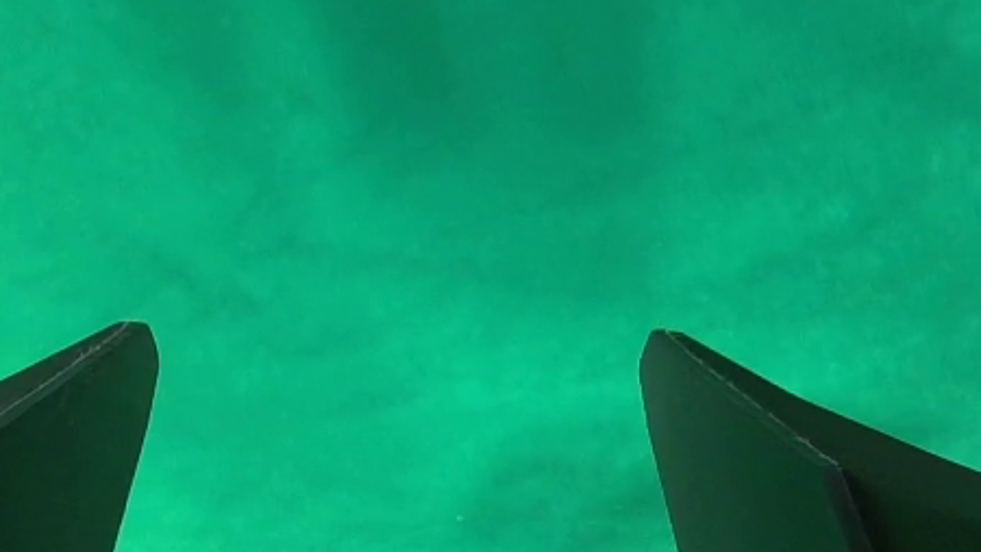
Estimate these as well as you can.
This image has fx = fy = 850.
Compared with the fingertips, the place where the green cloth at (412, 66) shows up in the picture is higher.
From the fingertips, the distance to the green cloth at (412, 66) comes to 6.8cm.
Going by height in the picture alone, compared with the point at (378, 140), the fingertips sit lower.
